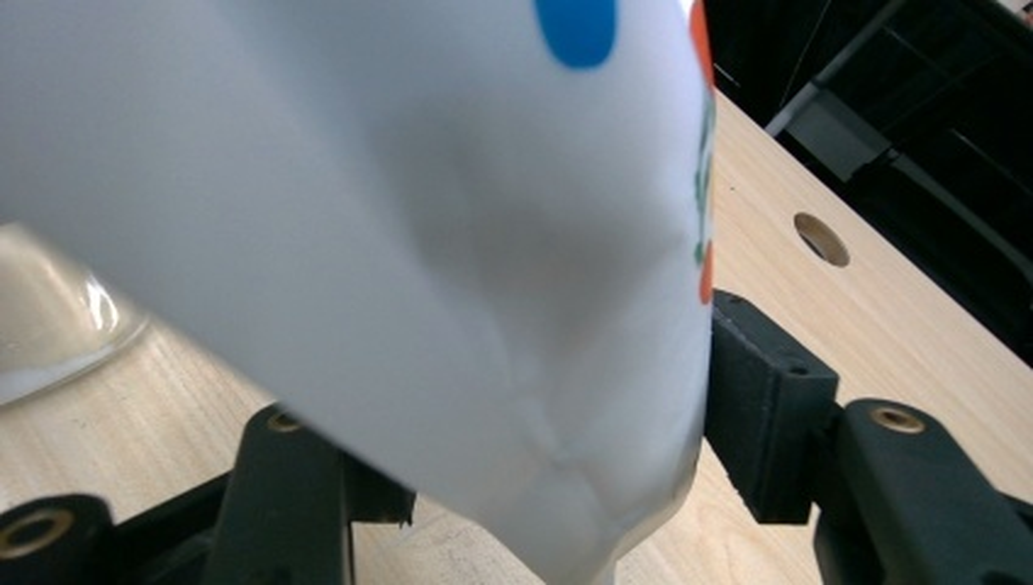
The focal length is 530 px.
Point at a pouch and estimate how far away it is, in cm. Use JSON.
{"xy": [403, 232], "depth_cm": 5.1}
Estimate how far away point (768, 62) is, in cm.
165.9
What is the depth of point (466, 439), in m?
0.065
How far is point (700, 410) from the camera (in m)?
0.087
